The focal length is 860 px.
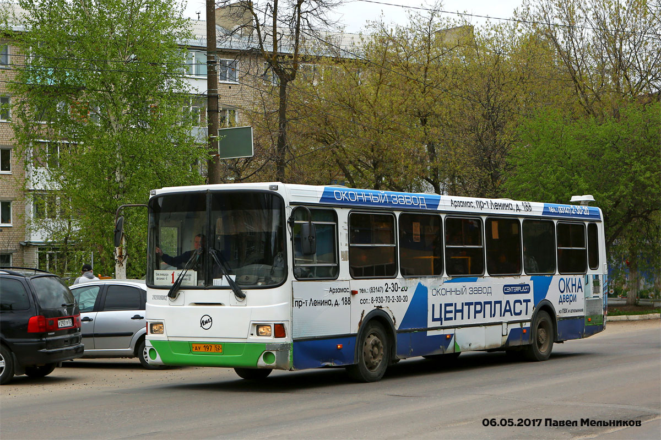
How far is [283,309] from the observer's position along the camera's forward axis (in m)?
11.0

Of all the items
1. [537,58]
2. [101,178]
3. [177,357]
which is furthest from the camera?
[537,58]

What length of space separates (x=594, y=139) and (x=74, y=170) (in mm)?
17893

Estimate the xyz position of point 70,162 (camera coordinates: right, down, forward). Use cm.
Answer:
(-812, -181, 2678)

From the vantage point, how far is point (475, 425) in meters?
8.53

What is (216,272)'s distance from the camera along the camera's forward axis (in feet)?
37.1

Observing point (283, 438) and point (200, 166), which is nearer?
point (283, 438)

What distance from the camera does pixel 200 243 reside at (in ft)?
37.7

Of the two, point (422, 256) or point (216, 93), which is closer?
point (422, 256)

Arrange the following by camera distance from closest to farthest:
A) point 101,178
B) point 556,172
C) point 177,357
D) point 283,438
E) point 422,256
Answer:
point 283,438
point 177,357
point 422,256
point 101,178
point 556,172

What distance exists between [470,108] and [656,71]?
8257mm

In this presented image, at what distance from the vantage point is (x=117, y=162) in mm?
25312

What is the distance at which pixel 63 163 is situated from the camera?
1070 inches

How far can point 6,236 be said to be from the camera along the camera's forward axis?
48531mm

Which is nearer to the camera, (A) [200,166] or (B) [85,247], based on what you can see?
(A) [200,166]

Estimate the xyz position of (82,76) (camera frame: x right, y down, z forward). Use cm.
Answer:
(-798, -462, 2762)

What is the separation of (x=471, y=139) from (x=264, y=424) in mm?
28194

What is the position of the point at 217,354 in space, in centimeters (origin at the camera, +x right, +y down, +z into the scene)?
(-147, 176, 1116)

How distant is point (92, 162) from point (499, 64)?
19539mm

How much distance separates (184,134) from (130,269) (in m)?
5.98

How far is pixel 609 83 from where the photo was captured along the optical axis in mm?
36969

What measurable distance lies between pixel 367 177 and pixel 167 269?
2277 cm

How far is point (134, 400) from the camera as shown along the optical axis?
10617 mm
